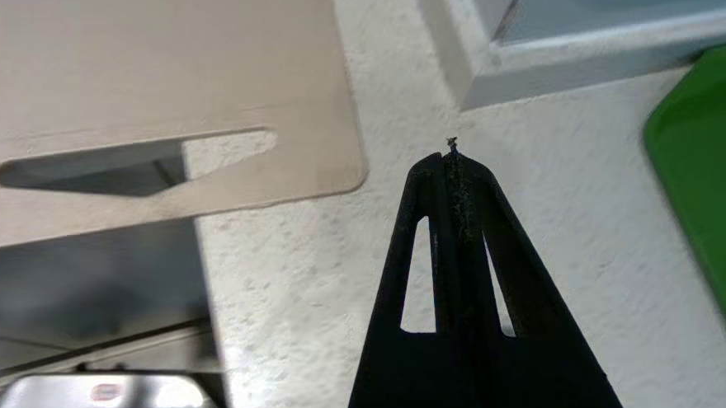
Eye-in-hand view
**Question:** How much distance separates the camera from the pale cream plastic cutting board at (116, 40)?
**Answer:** around 34.0 centimeters

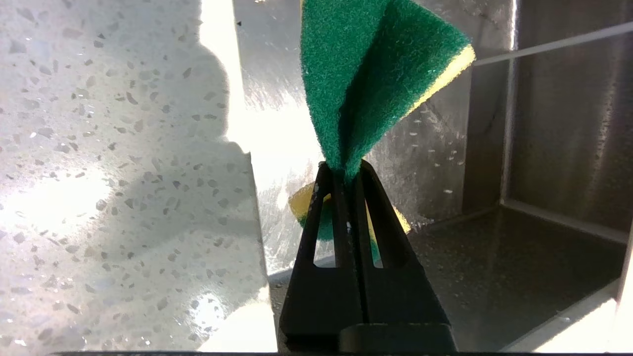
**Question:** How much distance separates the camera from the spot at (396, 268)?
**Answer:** around 8.2 centimeters

